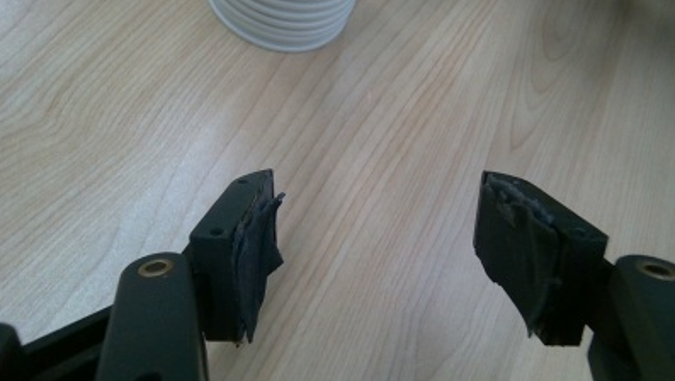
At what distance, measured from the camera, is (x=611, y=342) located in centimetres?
6.5

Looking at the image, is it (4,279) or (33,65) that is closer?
(4,279)

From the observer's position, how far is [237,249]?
0.073m

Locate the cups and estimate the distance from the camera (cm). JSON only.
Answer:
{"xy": [281, 16], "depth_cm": 15.6}

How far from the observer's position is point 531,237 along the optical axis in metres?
0.079

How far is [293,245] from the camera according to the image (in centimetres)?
14.9

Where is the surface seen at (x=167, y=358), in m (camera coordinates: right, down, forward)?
(-0.023, 0.023, 0.050)

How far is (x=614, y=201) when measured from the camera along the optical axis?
0.672 feet

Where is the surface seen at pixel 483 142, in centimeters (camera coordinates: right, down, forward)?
(7.6, -2.5, 19.2)

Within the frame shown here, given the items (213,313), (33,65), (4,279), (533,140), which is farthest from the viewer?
(533,140)

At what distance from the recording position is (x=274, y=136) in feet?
0.531

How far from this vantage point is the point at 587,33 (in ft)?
0.805

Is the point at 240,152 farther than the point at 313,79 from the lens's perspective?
No

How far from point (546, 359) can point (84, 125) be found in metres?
0.218

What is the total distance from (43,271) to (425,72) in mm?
186

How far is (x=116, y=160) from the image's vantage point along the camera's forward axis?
141 millimetres

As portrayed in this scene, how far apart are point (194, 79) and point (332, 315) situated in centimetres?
11.5
